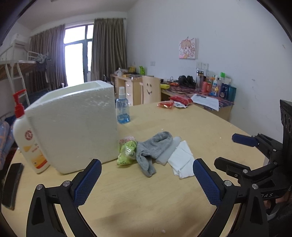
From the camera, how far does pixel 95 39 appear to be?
231.1 centimetres

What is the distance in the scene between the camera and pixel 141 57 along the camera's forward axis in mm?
2238

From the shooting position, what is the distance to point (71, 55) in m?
2.33

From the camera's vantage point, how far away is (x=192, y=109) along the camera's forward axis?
1.766 feet

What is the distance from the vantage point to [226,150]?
0.27 m

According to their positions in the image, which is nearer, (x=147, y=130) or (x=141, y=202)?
(x=141, y=202)

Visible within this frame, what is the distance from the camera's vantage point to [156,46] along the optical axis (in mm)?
1662

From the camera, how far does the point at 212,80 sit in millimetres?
933

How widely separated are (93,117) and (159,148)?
0.532ft

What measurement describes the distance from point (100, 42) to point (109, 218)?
377.7cm

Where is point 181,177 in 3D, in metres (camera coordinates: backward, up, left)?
(-0.201, -0.101, -0.069)

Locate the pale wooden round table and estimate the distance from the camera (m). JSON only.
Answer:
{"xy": [146, 204], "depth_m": 0.157}

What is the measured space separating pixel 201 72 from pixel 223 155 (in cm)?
96.5

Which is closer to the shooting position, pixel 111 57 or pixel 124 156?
pixel 124 156

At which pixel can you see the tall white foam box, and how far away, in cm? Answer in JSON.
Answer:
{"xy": [73, 125], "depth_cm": 15.9}

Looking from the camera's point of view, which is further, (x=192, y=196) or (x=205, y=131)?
(x=205, y=131)

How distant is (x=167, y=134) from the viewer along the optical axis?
294 mm

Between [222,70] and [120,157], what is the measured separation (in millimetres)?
1212

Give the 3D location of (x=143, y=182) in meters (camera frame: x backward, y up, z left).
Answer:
(-0.197, -0.105, 0.007)
